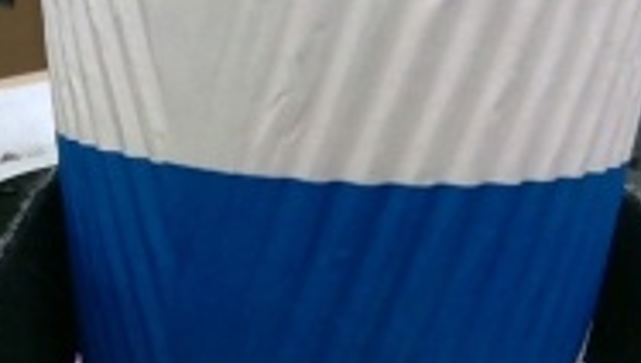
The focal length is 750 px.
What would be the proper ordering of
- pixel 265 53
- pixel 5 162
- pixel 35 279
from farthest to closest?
pixel 5 162, pixel 35 279, pixel 265 53

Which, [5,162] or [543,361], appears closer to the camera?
[543,361]

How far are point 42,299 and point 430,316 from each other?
0.047m

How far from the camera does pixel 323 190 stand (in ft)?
0.208

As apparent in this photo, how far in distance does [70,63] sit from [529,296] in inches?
1.98

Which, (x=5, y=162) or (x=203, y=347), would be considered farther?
(x=5, y=162)

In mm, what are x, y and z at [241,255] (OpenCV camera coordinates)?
(-7, 7, 66)

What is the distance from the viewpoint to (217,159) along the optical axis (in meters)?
0.064

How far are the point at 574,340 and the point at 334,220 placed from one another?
36mm

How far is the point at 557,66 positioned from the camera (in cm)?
6.6

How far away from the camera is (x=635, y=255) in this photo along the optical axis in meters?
0.093

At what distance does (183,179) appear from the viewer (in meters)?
0.066

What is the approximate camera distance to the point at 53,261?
9.0 cm

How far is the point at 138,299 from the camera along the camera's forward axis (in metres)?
0.071

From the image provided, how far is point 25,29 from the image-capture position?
1.903 meters

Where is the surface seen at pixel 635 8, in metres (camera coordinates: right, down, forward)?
(0.028, -0.015, 0.072)

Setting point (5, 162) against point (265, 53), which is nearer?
point (265, 53)

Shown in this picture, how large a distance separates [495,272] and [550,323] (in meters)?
0.012

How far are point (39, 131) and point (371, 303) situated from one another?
0.516m

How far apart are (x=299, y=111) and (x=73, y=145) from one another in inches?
1.10

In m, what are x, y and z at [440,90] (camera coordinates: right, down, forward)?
(0.010, -0.007, 0.062)

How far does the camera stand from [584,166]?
7.2cm

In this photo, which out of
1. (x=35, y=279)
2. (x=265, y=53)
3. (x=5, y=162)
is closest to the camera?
(x=265, y=53)
